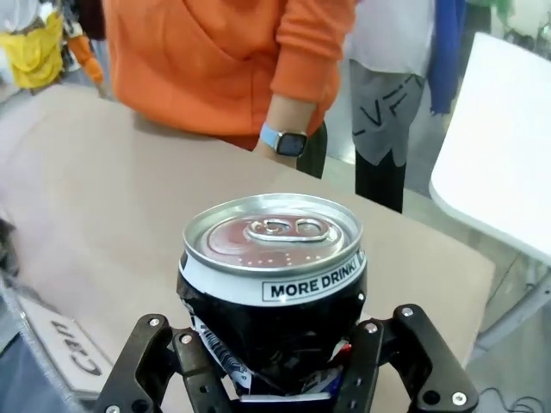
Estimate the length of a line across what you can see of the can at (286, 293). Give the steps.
Physical size ≈ 7.0 cm
Opposite edges: (180, 293), (365, 293)
Apparent size = 365 - 180 = 185 px
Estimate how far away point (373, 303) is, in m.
0.25
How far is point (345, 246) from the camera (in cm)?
10.8
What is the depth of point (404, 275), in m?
0.26
